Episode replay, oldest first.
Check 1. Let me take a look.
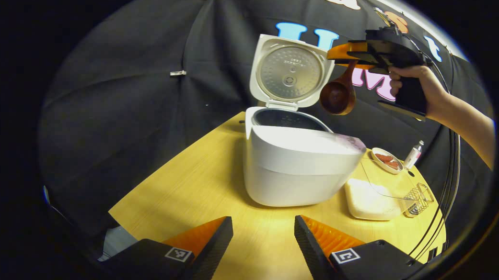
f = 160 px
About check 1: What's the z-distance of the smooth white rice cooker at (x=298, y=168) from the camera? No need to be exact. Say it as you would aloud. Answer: two hundred nineteen millimetres
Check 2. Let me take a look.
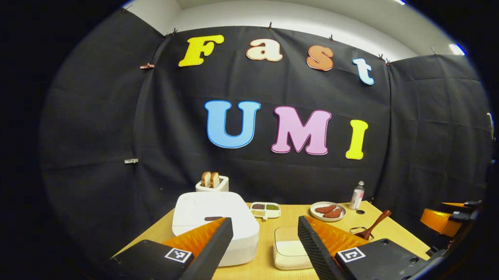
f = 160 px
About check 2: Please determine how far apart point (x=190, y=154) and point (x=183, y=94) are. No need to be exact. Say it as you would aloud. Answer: four hundred thirty-six millimetres
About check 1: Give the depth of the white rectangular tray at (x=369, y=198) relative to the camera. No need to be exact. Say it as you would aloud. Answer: two hundred ninety-two millimetres
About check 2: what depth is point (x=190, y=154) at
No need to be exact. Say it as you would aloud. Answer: eight hundred seventy-three millimetres
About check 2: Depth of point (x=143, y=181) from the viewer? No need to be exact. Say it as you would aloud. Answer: seven hundred ninety-six millimetres
